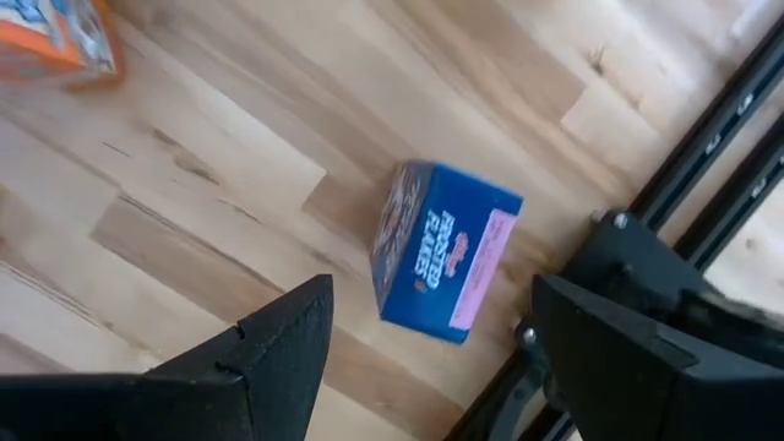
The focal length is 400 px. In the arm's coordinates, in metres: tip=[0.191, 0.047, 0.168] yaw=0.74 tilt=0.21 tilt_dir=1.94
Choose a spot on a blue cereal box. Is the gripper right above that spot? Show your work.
Blue cereal box: at (450, 213)
Going straight down, the gripper lands at: (414, 239)
Offset right in the picture ≈ 0.016 m
Offset up in the picture ≈ 0.011 m
Picture right, in the arm's axes = (cos(yaw), sin(yaw)) = (cos(0.74), sin(0.74)) = (0.738, 0.674)
Picture up, in the arm's axes = (-sin(yaw), cos(yaw)) = (-0.674, 0.738)
Move = offset right × picture right + offset up × picture up = 0.016 × (0.738, 0.674) + 0.011 × (-0.674, 0.738) = (0.004, 0.019) m
Goal = tip + move = (0.191, 0.047) + (0.004, 0.019) = (0.195, 0.066) m
Length of the move = √(0.004² + 0.019²) = 0.019 m
Lined up (within 0.02 m)? 0.019 < 0.02, so yes
